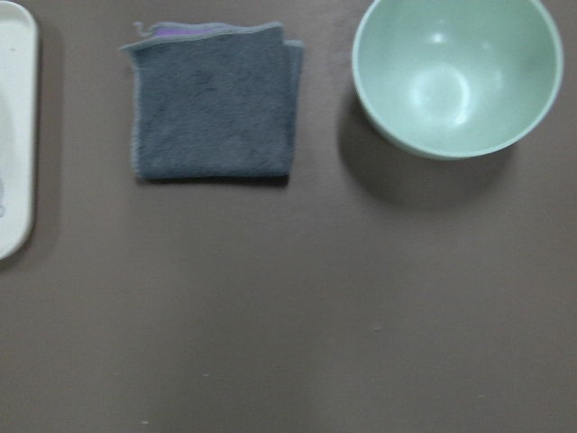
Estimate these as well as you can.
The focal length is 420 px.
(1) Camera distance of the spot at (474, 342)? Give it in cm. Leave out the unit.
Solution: 29.9
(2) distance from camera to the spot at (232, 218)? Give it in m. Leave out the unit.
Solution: 0.325
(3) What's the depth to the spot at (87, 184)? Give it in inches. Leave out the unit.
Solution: 13.3
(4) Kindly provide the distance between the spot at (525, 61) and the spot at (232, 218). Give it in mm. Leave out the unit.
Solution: 238
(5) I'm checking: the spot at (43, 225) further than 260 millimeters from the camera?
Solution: Yep.
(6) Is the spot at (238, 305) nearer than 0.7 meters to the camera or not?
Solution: Yep.
